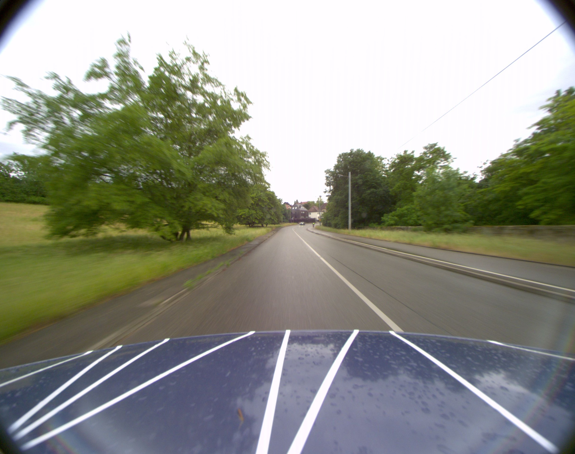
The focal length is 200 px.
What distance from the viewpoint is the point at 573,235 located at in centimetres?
933

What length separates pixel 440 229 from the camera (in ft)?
51.0

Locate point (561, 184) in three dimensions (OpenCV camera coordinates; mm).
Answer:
(21579, -3502, 15956)

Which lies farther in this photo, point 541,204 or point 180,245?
point 541,204

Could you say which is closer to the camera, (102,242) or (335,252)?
(335,252)

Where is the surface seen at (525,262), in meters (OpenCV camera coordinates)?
(8.31, 1.17, 7.09)

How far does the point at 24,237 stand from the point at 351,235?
126 feet

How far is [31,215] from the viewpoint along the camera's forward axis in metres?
38.2

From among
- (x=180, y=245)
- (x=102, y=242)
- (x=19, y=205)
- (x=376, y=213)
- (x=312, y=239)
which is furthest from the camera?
(x=19, y=205)

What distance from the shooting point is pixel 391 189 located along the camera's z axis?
30.0 meters

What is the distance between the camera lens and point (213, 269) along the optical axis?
7.55m

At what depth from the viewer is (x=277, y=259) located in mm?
10082

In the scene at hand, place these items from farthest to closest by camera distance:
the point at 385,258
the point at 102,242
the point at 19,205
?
the point at 19,205 → the point at 102,242 → the point at 385,258

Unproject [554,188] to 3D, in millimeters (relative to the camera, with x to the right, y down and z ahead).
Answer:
(19565, -2985, 14838)

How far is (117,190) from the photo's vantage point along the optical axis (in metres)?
8.64

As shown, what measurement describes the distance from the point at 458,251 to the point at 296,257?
796 centimetres

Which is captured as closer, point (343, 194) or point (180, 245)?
point (180, 245)

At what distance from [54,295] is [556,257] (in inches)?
495

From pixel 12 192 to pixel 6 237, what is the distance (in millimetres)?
52390

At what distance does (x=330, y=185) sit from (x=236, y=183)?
27848mm

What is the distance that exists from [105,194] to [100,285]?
5.62 meters

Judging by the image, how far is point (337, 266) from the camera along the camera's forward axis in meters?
8.12

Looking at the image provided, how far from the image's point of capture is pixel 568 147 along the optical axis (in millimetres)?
13903
